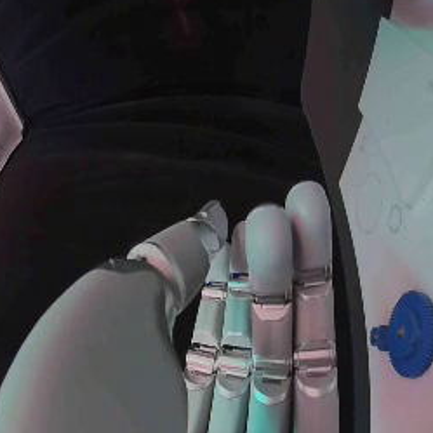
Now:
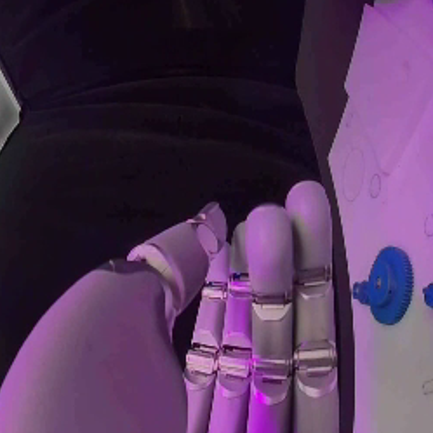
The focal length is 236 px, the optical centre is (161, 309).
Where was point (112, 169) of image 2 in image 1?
[113, 191]
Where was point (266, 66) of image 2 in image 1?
[270, 84]
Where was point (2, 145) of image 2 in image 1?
[4, 163]
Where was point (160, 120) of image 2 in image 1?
[163, 141]
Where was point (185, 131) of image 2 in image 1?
[188, 152]
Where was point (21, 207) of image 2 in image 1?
[21, 228]
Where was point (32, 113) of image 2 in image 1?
[34, 132]
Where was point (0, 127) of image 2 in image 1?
[3, 145]
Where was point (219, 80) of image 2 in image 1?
[223, 99]
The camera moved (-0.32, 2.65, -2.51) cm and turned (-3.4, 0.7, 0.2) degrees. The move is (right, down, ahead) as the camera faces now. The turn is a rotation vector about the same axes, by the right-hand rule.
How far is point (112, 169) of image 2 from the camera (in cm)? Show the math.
Same point in image 1: (113, 191)
Lens distortion: too large to triangulate
Depth ≈ 78.9 cm
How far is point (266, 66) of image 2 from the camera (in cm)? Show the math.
Same point in image 1: (270, 84)
Lens distortion: too large to triangulate
Depth ≈ 68.5 cm
